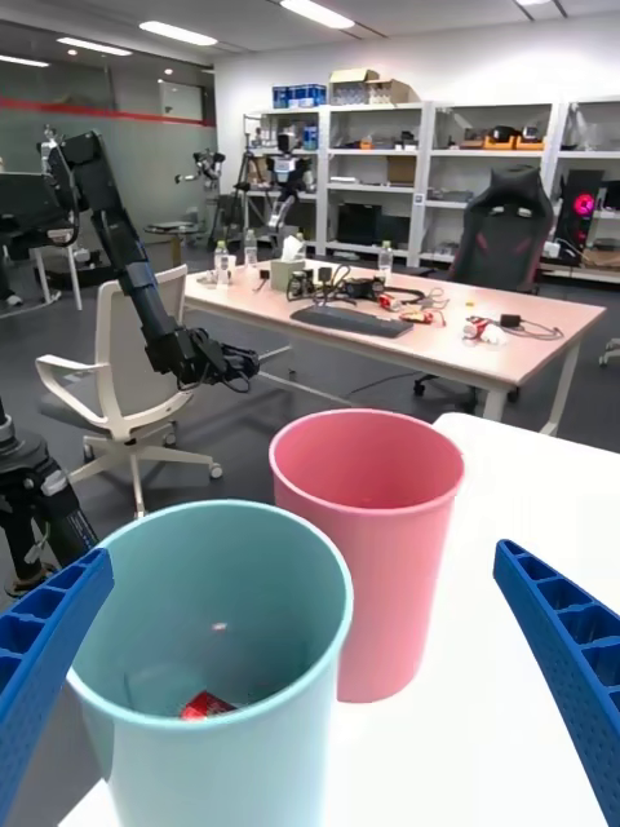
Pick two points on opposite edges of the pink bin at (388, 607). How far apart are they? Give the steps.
True size ≈ 26.5 cm
Opposite edges: (358, 409), (400, 691)
Size in pixels = √((400 − 358)² + (691 − 409)²) = 285 px
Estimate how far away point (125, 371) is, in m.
1.805
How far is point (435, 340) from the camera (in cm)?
170.6
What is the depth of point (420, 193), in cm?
647.4
